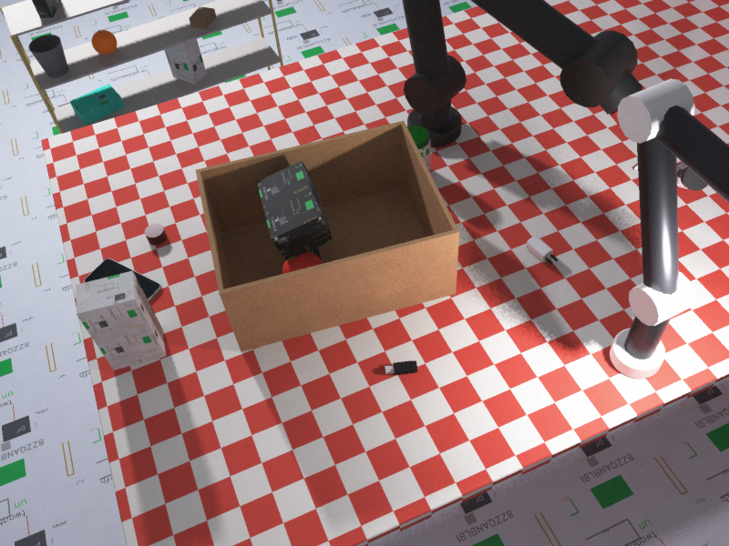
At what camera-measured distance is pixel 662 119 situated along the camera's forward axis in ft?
2.87

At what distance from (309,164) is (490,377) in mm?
524

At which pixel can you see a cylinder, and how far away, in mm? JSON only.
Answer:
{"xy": [155, 234], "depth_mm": 1402}

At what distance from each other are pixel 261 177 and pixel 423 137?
1.087 ft

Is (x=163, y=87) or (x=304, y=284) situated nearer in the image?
(x=304, y=284)

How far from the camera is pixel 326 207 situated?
1.45m

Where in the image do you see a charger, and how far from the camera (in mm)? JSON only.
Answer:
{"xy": [540, 249], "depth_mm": 1311}

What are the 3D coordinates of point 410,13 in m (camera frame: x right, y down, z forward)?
(0.088, -0.496, 1.346)

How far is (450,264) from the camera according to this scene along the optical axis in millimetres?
1219

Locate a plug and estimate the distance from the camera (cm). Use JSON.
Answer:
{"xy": [402, 368], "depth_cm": 118.6}

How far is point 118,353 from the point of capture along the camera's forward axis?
3.954 feet

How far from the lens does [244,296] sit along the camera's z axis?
113.2 cm

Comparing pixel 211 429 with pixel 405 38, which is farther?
pixel 405 38

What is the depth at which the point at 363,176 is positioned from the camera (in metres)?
1.41

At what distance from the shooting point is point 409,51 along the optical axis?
1769 mm

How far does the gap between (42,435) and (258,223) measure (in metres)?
1.21

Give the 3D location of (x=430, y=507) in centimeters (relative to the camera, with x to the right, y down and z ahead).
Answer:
(9.8, 34.9, 105.1)

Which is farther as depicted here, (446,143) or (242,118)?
(242,118)

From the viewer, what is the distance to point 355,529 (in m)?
1.04

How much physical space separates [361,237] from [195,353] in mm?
387

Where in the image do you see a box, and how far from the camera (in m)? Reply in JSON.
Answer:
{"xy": [293, 211], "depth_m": 1.218}
